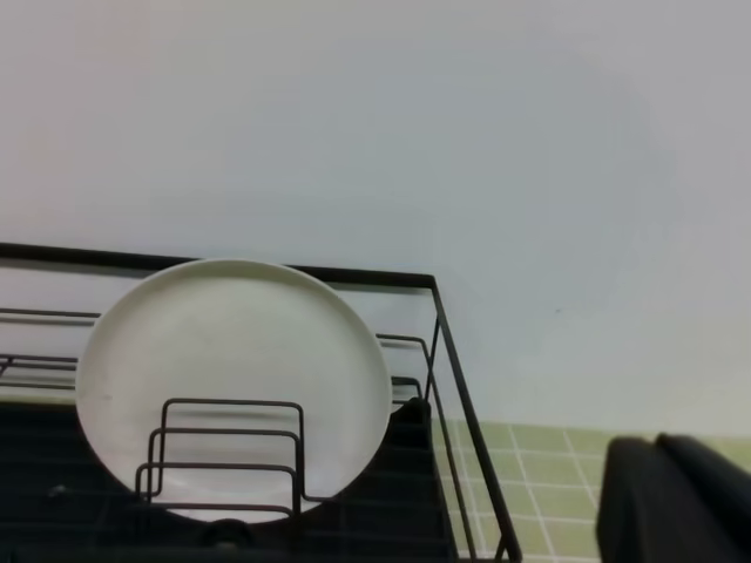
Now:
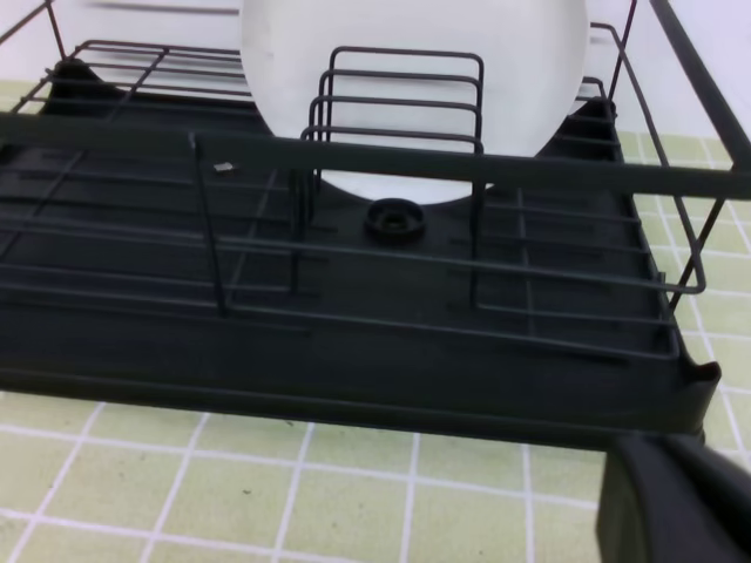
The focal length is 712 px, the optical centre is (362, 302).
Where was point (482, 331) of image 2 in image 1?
out of view
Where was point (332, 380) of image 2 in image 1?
out of view
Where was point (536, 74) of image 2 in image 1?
[351, 411]
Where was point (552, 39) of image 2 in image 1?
[362, 384]
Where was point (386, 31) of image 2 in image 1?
[219, 374]
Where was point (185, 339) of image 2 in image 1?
out of view
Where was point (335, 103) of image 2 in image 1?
[169, 436]
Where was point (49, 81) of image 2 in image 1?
out of view
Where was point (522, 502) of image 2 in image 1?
out of view
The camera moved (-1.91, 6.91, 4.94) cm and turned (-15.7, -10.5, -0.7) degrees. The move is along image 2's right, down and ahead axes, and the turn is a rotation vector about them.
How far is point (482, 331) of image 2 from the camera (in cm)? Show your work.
Same point in image 1: out of view, so can't triangulate
Depth ≈ 37.4 cm
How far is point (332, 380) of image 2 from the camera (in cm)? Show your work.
Same point in image 1: out of view, so can't triangulate
Depth ≈ 34.8 cm
